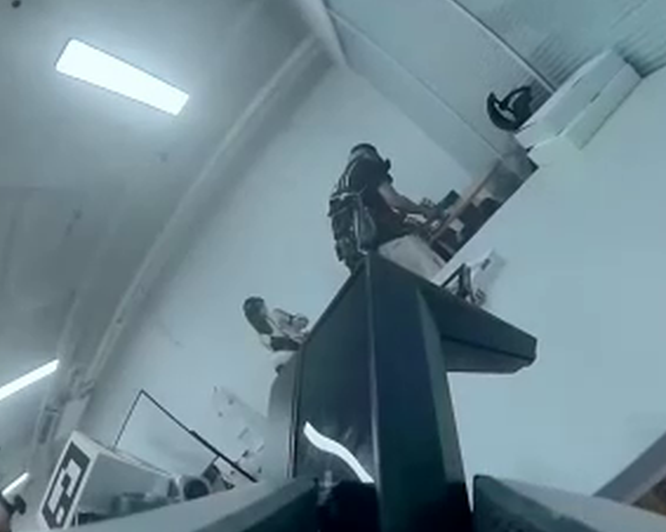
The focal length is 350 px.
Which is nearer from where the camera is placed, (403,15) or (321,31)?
(403,15)

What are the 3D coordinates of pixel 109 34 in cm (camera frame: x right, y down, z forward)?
(-166.9, -170.2, 226.1)

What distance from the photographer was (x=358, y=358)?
4.16 inches

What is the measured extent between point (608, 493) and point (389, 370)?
19.4 cm

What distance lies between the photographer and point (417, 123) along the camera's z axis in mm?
3346

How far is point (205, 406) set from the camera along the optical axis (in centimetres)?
427.7

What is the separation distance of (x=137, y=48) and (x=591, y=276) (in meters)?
3.271

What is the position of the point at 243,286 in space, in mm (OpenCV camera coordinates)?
(-1009, 215, 4025)

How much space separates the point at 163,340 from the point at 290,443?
4.802m

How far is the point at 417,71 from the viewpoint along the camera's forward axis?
218.4cm

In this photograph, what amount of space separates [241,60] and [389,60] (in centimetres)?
144.3

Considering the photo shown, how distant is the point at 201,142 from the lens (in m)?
3.408

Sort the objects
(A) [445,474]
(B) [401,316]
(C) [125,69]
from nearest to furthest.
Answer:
1. (A) [445,474]
2. (B) [401,316]
3. (C) [125,69]

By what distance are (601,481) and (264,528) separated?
21.1cm

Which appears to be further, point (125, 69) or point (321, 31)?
point (321, 31)

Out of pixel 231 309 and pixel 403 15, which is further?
pixel 231 309

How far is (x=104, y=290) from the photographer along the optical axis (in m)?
3.819

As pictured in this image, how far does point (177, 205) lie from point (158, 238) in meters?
0.404

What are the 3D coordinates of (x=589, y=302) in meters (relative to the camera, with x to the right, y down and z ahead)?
(0.263, 0.033, 0.307)

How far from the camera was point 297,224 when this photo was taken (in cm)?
382.4

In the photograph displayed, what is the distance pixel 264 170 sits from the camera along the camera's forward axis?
385.4cm

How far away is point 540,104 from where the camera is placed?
131.3 cm

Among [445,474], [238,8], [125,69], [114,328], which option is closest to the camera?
[445,474]
